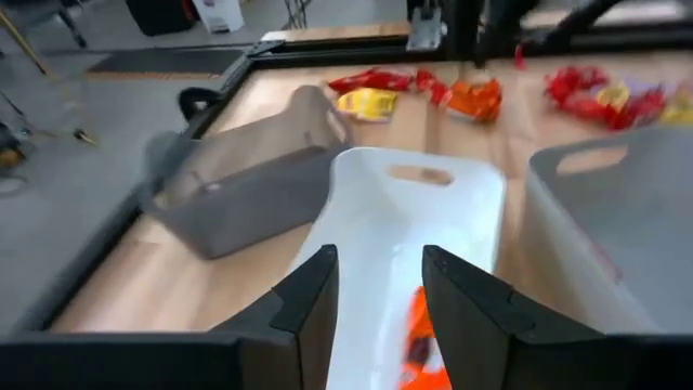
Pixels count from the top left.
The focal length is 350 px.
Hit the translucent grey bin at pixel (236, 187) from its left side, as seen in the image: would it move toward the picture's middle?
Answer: yes
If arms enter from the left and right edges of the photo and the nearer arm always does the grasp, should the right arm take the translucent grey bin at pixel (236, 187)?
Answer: no
